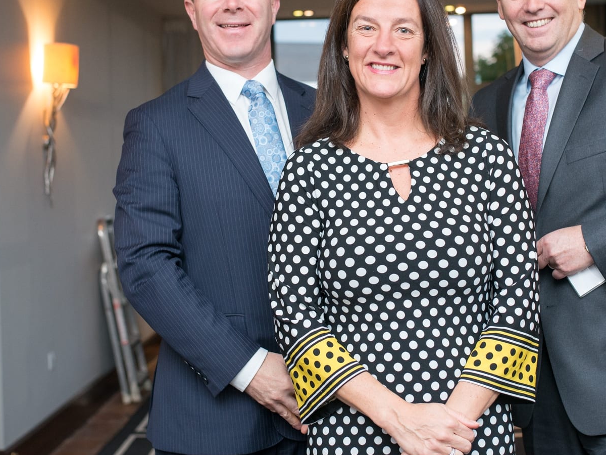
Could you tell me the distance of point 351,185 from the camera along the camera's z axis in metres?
1.59

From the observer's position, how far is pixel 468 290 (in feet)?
5.15

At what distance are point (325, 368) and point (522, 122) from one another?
848 millimetres

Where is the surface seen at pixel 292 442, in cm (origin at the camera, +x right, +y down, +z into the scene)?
(-2, 45, 189)

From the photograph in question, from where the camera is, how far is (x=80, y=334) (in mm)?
5643

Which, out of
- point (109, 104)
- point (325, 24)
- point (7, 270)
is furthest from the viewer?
point (325, 24)

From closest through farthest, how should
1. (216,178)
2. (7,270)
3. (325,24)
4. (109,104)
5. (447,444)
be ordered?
1. (447,444)
2. (216,178)
3. (7,270)
4. (109,104)
5. (325,24)

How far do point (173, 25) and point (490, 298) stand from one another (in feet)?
24.3

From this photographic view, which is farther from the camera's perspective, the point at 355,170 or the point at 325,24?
the point at 325,24

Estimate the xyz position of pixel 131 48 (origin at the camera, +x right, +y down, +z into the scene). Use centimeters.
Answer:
(-141, -148, 725)

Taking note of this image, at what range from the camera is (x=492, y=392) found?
1542 mm

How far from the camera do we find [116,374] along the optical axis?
6521mm

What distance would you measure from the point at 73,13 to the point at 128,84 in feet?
5.34

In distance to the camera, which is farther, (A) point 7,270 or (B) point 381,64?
(A) point 7,270

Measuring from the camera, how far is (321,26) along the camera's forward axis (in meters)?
9.31

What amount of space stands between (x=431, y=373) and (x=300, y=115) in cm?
76

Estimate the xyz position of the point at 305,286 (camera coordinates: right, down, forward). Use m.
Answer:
(0.00, 0.10, 1.57)

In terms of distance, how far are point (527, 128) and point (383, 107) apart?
49cm

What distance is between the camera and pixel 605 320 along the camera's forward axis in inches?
73.5

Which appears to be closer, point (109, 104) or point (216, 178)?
point (216, 178)

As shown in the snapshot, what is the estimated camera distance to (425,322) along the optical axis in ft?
5.11

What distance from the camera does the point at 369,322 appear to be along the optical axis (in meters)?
1.57

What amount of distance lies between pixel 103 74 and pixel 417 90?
5017mm
